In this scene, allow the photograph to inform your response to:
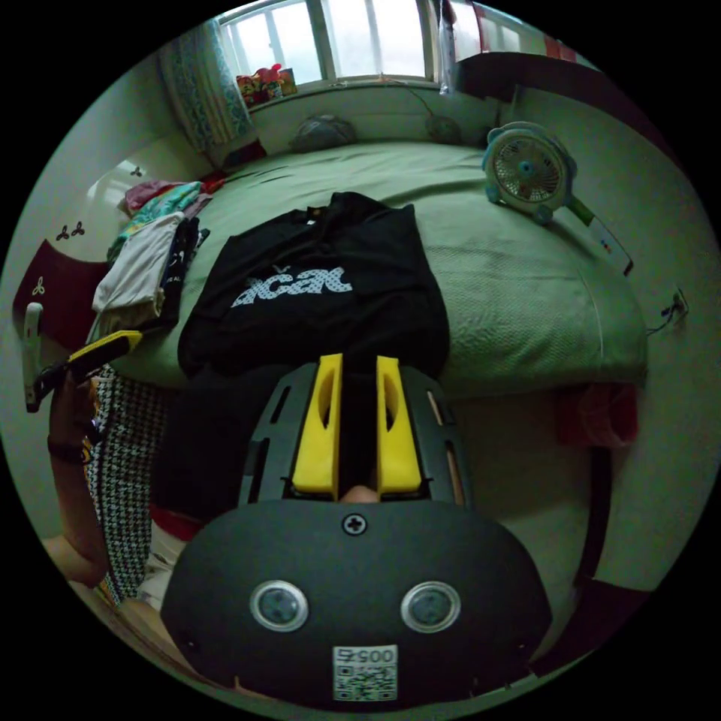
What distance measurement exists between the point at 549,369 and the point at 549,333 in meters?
0.08

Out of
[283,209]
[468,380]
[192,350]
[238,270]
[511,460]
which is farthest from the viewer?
[511,460]

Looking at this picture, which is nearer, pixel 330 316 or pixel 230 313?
pixel 330 316

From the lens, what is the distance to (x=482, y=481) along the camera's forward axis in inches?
29.01

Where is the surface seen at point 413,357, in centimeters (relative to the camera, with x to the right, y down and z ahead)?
(8.8, -1.6, 36.9)

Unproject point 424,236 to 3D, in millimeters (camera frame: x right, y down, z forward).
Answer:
(151, -323, 458)

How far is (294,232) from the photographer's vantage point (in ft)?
1.68

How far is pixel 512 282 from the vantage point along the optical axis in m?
0.40

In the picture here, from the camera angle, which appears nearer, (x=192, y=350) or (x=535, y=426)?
(x=192, y=350)

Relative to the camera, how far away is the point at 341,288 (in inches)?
16.48

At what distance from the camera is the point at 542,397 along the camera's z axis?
2.693ft

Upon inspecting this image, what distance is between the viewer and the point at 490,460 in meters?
0.76

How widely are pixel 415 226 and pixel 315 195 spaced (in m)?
0.44

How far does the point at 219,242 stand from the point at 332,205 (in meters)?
0.42

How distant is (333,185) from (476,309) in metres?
0.72

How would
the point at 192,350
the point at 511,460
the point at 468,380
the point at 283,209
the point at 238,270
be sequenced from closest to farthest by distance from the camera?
the point at 468,380 < the point at 192,350 < the point at 238,270 < the point at 283,209 < the point at 511,460

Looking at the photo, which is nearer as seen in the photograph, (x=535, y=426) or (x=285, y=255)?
(x=285, y=255)

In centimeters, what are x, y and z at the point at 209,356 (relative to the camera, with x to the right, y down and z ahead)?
(-36.8, -2.5, 42.5)

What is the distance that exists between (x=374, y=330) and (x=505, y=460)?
859mm

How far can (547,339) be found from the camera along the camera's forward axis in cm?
35.0

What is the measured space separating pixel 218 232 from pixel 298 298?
1.970 feet

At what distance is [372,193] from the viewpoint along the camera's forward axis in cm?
57.6

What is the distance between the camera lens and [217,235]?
0.60 m
